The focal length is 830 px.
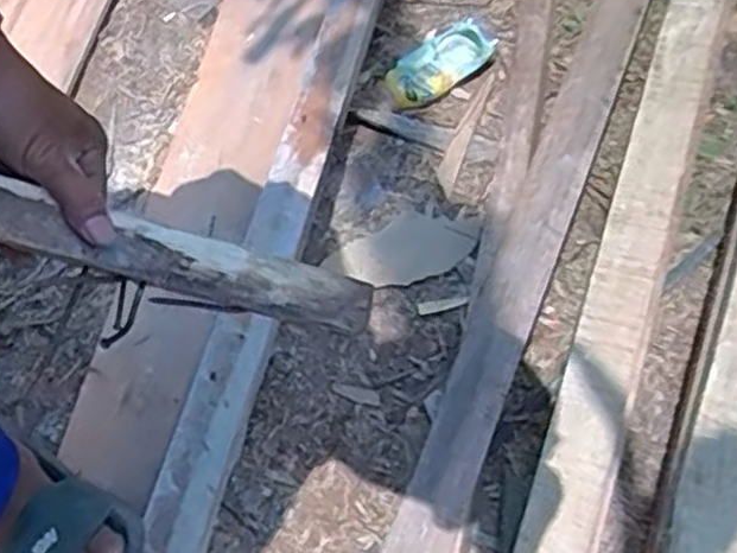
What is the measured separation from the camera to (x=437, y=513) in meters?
0.724

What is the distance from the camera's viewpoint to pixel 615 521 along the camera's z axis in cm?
79.1

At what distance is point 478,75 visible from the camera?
3.484ft

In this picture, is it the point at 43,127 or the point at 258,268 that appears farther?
the point at 258,268

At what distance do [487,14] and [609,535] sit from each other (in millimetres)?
668

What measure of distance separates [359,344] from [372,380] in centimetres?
4.3

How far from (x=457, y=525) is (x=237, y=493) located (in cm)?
23.1

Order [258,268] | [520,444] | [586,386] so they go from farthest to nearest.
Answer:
[520,444]
[586,386]
[258,268]

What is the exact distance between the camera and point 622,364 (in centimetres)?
75.4

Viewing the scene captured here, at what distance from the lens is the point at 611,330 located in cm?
76.5

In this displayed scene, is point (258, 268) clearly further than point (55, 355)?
No

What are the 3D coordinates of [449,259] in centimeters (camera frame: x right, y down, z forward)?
(8.9, -2.0, 94.4)

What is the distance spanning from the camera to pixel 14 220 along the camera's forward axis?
1.534ft

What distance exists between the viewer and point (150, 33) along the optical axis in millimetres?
1134

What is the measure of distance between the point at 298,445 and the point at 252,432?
50mm

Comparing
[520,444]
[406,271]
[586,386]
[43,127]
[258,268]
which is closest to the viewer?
[43,127]

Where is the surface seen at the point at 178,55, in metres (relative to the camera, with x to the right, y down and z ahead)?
(-0.264, -0.307, 1.117)

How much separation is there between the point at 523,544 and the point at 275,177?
1.498 feet

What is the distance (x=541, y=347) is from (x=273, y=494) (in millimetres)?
316

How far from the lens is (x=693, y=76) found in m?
0.868

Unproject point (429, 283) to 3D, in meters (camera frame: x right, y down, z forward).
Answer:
(0.066, 0.006, 0.937)

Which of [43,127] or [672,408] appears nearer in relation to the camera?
[43,127]

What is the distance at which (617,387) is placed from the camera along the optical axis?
29.46 inches
